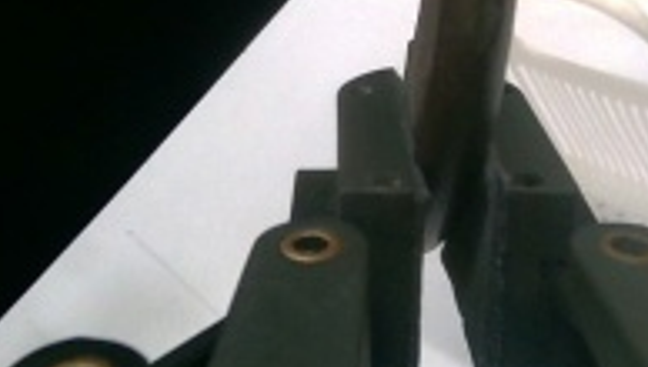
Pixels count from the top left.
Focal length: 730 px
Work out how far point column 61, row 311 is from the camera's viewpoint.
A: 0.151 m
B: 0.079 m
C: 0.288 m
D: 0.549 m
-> D
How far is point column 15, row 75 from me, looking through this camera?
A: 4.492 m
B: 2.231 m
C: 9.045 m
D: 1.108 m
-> D
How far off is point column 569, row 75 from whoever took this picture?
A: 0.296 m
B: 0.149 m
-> A
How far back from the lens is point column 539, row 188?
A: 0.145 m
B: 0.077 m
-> B
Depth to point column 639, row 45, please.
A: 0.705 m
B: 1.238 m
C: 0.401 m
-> C
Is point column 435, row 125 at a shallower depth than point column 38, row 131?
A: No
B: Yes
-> B
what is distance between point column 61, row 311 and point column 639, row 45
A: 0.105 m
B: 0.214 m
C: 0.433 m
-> C
